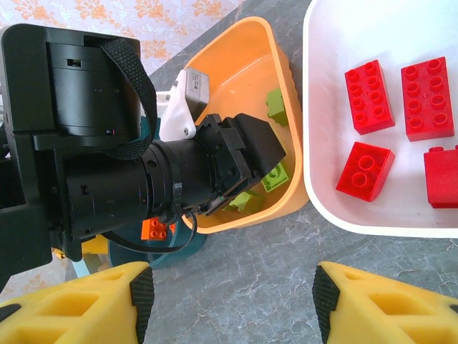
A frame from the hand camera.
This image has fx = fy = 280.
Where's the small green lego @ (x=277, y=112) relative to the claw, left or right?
Right!
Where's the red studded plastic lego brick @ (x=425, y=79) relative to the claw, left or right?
Right!
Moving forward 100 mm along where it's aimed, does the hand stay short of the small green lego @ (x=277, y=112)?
Yes.
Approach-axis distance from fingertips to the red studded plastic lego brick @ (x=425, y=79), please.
Roughly 17.5 cm ahead of the tips.
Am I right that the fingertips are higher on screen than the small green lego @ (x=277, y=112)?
No.
